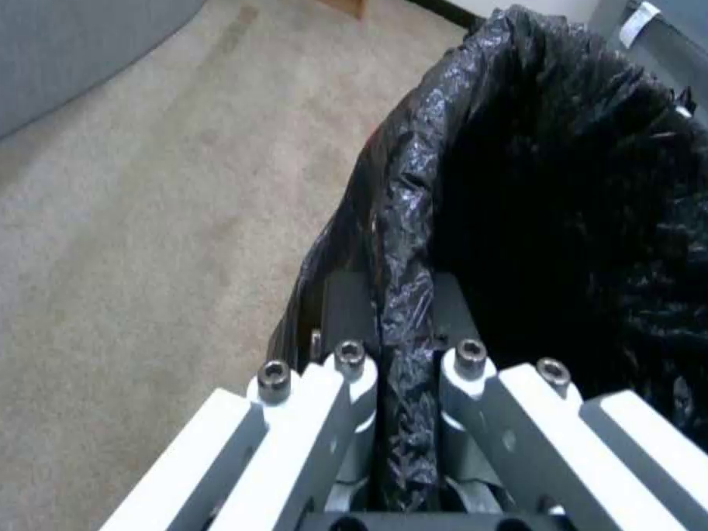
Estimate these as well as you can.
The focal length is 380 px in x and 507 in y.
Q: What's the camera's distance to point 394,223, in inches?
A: 4.3in.
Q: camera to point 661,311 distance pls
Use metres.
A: 0.195m.
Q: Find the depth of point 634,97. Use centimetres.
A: 17.1cm.
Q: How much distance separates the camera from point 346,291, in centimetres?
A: 11.6cm.
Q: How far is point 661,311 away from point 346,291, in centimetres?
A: 18.0cm.
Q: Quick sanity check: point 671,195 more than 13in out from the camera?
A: No.
